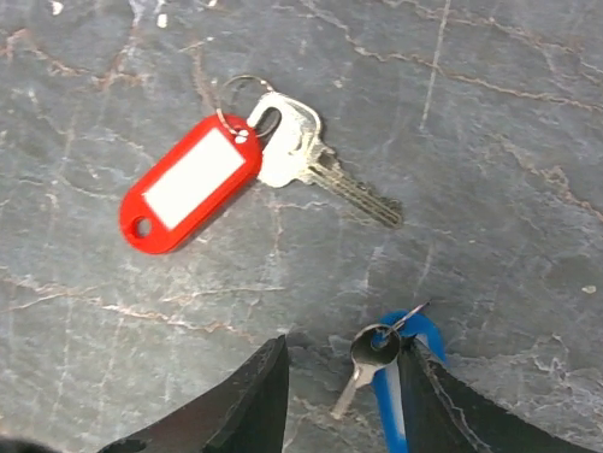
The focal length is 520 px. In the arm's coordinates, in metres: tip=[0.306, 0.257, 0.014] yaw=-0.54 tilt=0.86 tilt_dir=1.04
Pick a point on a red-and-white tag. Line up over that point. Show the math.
Red-and-white tag: at (190, 181)
Spot straight below the gripper: (343, 347)
Gap right in the image ≈ -0.044 m
Gap up in the image ≈ 0.048 m
Image right, in the arm's axes = (cos(yaw), sin(yaw)) = (cos(-0.54), sin(-0.54)) = (0.858, -0.514)
Image up, in the arm's axes = (-sin(yaw), cos(yaw)) = (0.514, 0.858)
Move = gap right * image right + gap up * image up = -0.044 * (0.858, -0.514) + 0.048 * (0.514, 0.858) = (-0.013, 0.064) m
Goal = tip + move = (0.306, 0.257) + (-0.013, 0.064) = (0.293, 0.321) m
Length of the move = sqrt((-0.013)^2 + 0.064^2) = 0.065 m
Already lined up (within 0.02 m)? 0.065 >= 0.02, so no
